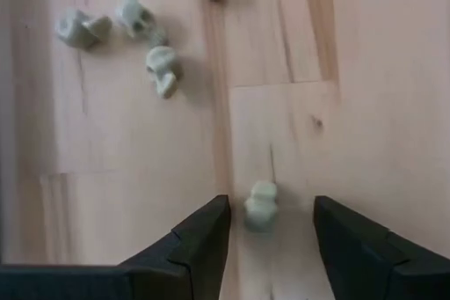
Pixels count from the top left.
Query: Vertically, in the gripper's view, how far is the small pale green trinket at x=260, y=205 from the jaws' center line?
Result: Up by 3 mm.
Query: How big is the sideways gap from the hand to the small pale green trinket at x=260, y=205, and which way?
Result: Left by 6 mm.
